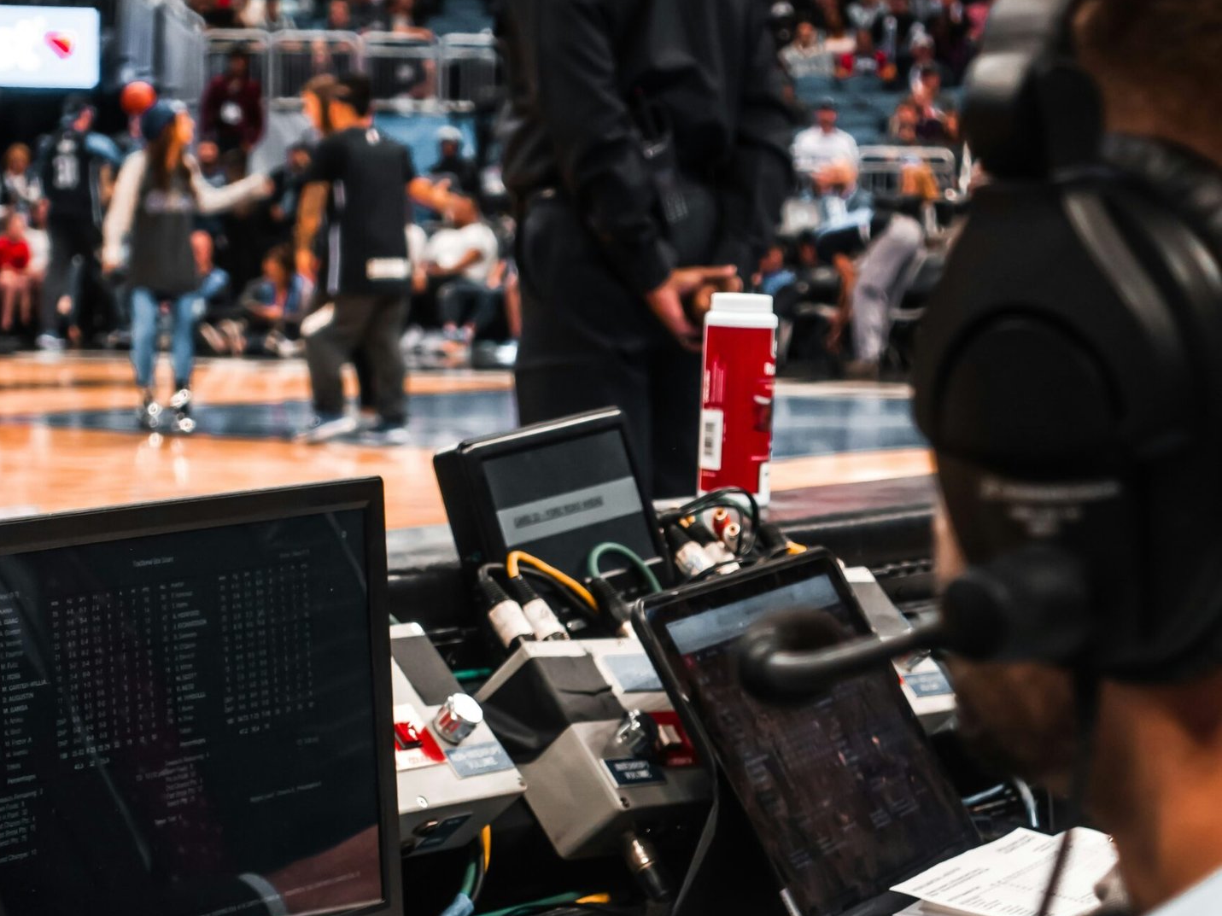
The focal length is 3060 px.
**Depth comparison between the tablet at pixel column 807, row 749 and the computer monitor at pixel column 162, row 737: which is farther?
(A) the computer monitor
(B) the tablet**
(B)

